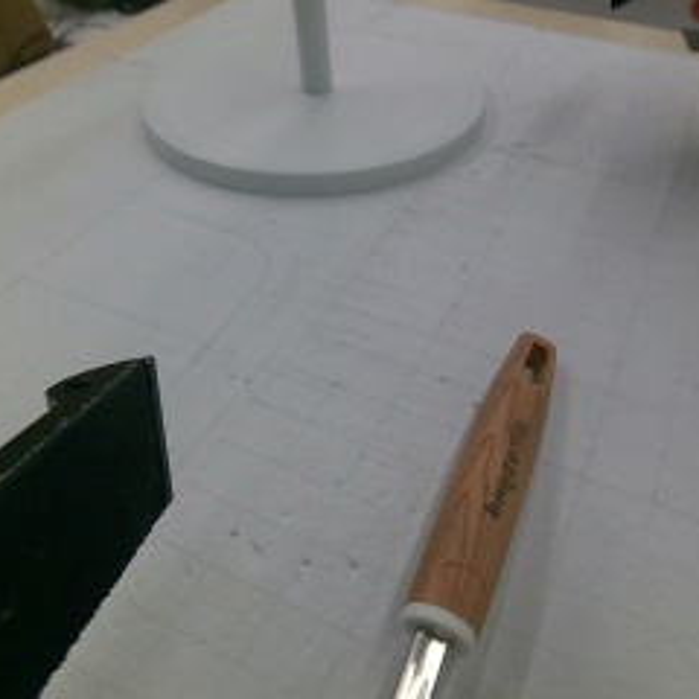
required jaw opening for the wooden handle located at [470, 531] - 2.3 centimeters
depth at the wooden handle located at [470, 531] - 17.4 centimeters
